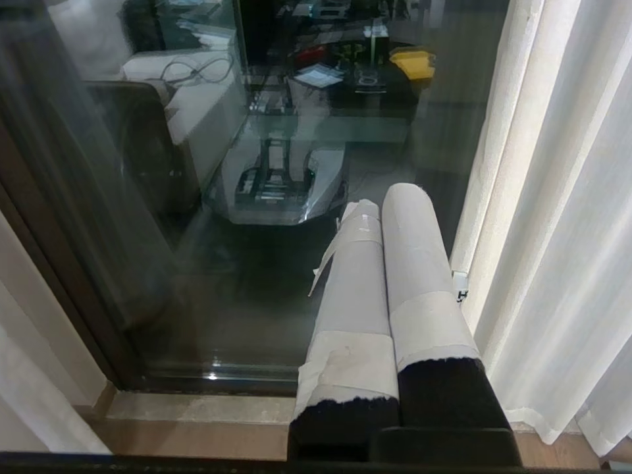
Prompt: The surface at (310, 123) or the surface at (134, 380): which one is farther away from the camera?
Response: surface at (134, 380)

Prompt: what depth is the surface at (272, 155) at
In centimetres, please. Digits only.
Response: 75.4

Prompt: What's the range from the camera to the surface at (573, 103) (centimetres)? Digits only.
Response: 49.9

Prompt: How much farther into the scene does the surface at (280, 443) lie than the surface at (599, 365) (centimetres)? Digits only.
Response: 27.9

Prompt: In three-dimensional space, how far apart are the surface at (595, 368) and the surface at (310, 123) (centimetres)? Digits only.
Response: 78.3

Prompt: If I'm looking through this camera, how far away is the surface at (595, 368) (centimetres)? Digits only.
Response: 85.0

